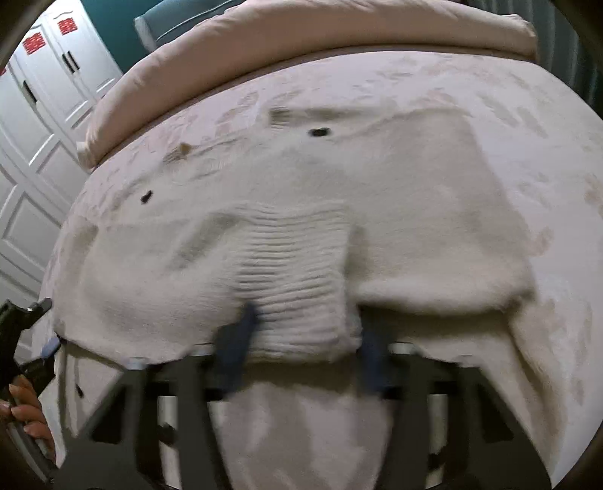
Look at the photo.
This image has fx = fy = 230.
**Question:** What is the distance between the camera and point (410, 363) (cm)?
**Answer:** Roughly 6.7cm.

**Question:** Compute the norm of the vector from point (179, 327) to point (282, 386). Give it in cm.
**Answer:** Roughly 7.2cm.

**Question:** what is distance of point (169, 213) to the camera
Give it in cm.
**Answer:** Roughly 20.4cm.

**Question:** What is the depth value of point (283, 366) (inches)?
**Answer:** Roughly 4.4in.

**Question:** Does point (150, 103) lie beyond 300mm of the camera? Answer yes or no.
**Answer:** Yes.

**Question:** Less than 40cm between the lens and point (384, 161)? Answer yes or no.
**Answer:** Yes.

